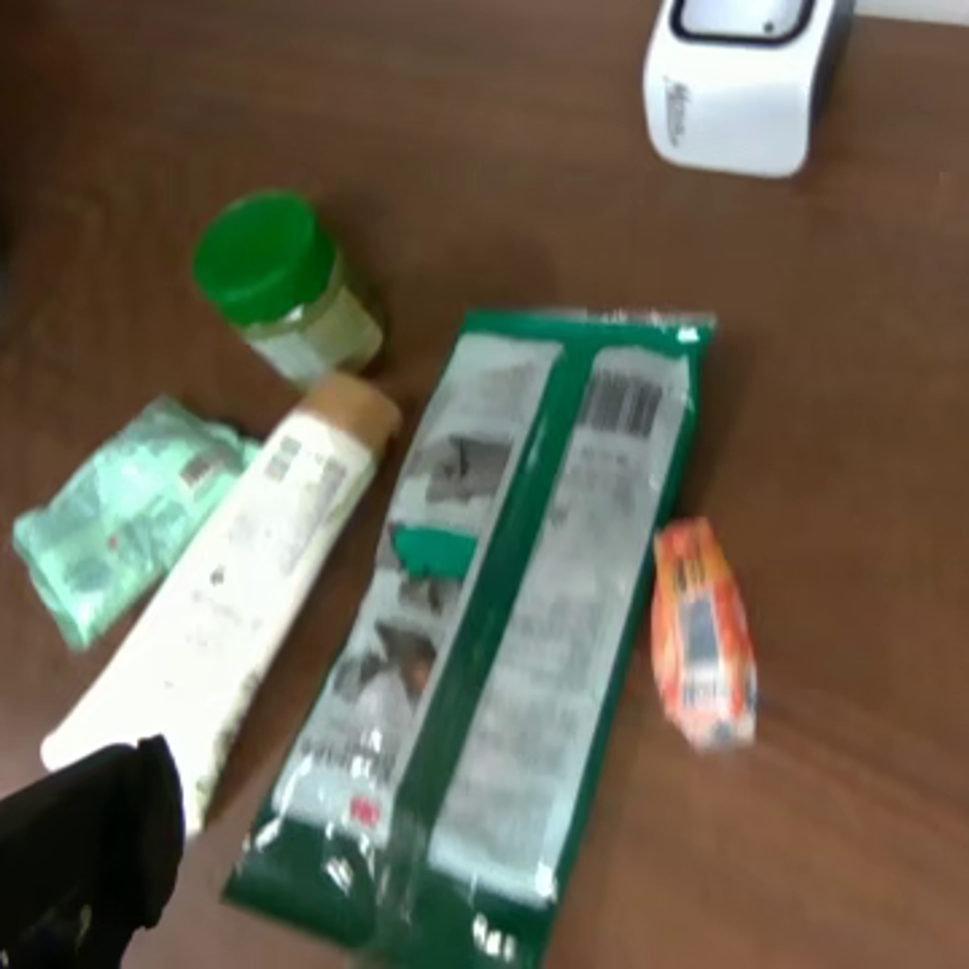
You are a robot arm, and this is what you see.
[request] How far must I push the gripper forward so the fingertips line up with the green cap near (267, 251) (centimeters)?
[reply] 35.0
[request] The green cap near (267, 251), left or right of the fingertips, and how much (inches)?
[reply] left by 6.1
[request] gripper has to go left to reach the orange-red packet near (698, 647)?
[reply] No.
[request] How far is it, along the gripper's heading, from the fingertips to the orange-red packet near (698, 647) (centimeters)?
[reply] 18.7
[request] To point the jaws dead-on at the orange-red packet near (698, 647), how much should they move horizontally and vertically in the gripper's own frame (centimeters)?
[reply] right by 3.8, then down by 11.2
